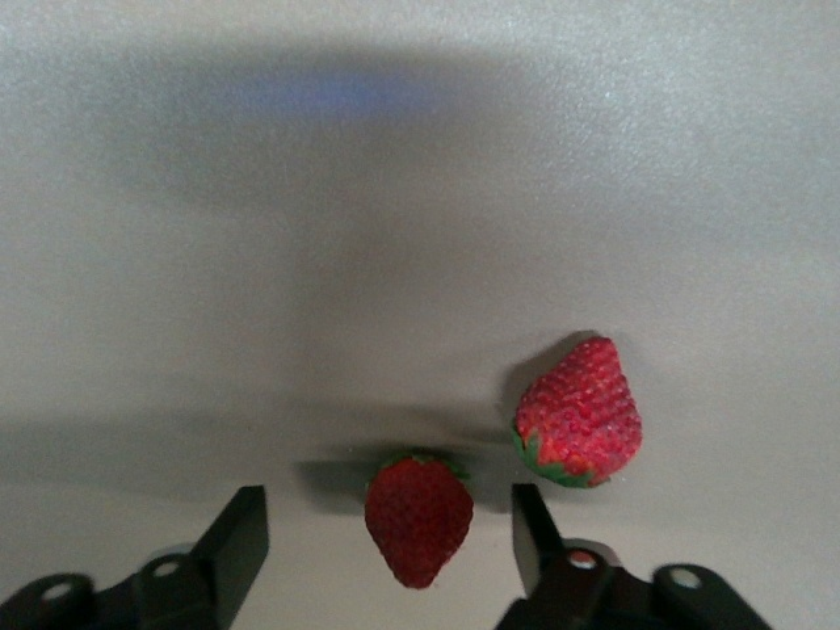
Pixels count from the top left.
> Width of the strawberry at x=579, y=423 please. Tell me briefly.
The width of the strawberry at x=579, y=423 is 0.032 m.
